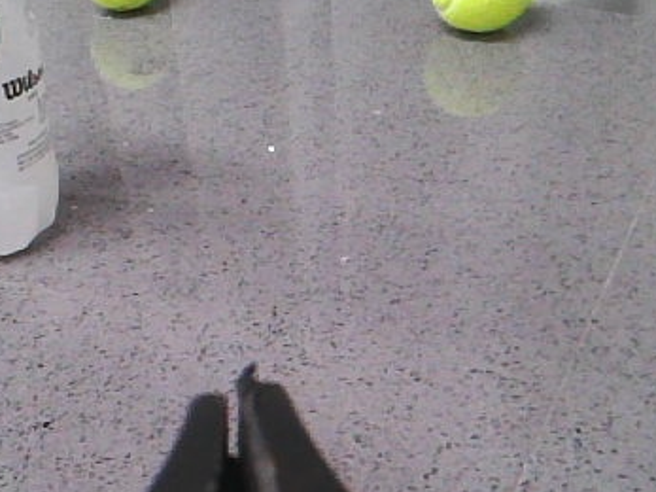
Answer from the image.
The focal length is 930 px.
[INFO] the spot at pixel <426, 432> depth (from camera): 13.8 in.
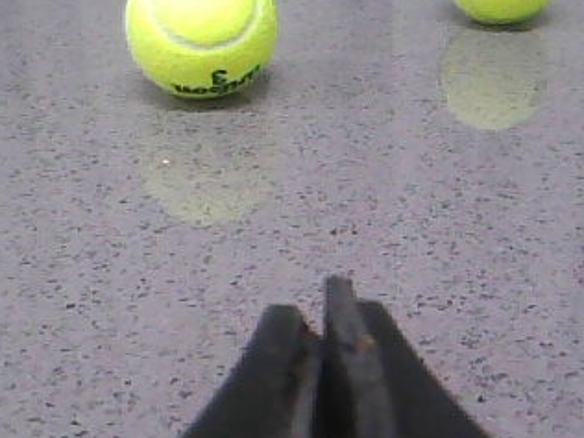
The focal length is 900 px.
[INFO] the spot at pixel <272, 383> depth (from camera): 3.8 in.
